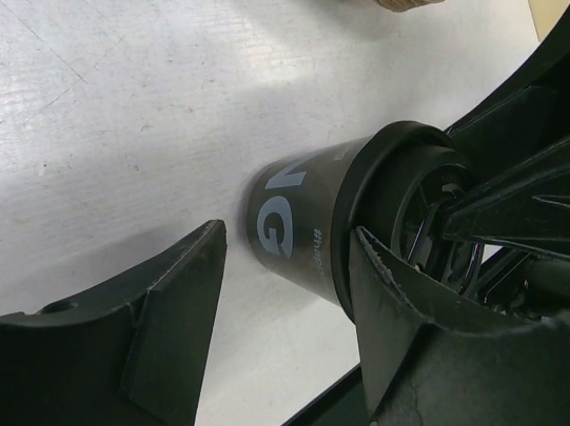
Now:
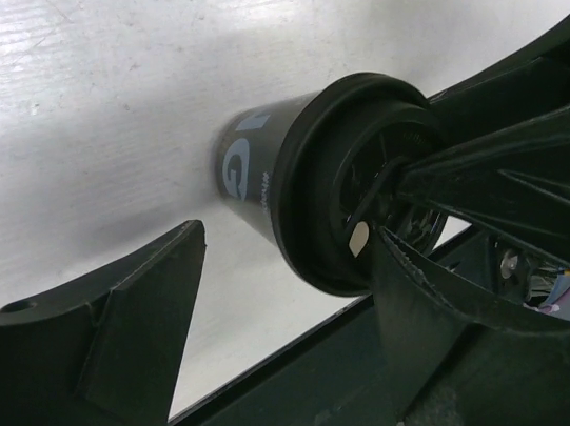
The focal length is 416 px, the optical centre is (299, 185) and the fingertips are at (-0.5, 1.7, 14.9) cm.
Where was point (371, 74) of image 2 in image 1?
[410, 122]
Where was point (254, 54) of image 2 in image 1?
[260, 115]
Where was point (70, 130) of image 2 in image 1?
[77, 191]
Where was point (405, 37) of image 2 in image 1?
[395, 102]
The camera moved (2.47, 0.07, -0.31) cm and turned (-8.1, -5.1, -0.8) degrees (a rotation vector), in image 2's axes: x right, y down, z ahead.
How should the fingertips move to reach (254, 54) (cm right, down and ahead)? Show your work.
In image 1: (260, 115)
Lens distortion: small
Corrected for the turn = (260, 115) rotated by (8.1, 5.1, 0.8) degrees = (298, 53)
Disparity in x = 298 - 254 = 44 px
Pixels from centre = 298 - 299 = -1 px
Depth = (focal length * move right - pixels from centre * move ahead) / disparity = (416 * 2.47 - (-1) * (-0.31)) / 44 = (1027.52 - 0.31) / 44 = 1027.21 / 44 = 23.3 cm
Right of the camera = (x - centre x) * depth / focal length = (254 - 299) * 23.3 / 416 = -2.5 cm
Down from the camera = (y - centre y) * depth / focal length = (54 - 185) * 23.3 / 416 = -7.3 cm
From the fingertips = (right, down, depth) - fingertips = (-2.5, -7.3, 23.3) - (-0.5, 1.7, 14.9) = (-2.0, -9.0, 8.4) cm
Between the fingers? no
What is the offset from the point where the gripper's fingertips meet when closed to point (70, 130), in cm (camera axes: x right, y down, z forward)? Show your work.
In image 1: (77, 191)
Lens distortion: small
Corrected for the turn = (77, 191) rotated by (8.1, 5.1, 0.8) degrees = (121, 130)
Disparity in x = 121 - 70 = 51 px
Pixels from centre = 121 - 299 = -178 px
Depth = (focal length * move right - pixels from centre * move ahead) / disparity = (416 * 2.47 - (-178) * (-0.31)) / 51 = (1027.52 - 55.18) / 51 = 972.34 / 51 = 19.1 cm
Right of the camera = (x - centre x) * depth / focal length = (70 - 299) * 19.1 / 416 = -10.5 cm
Down from the camera = (y - centre y) * depth / focal length = (130 - 185) * 19.1 / 416 = -2.5 cm
From the fingertips = (right, down, depth) - fingertips = (-10.5, -2.5, 19.1) - (-0.5, 1.7, 14.9) = (-10.0, -4.2, 4.2) cm
Between the fingers? no
